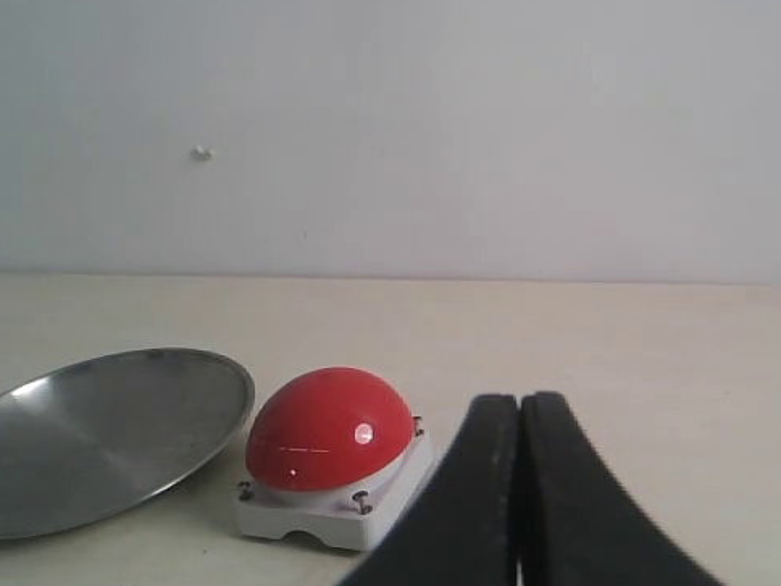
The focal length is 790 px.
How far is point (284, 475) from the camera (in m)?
0.41
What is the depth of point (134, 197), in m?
0.78
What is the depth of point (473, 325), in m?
0.66
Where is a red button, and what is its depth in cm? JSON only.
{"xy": [336, 423], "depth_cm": 42.3}
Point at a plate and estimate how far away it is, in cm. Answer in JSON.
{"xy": [105, 431], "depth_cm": 53.8}
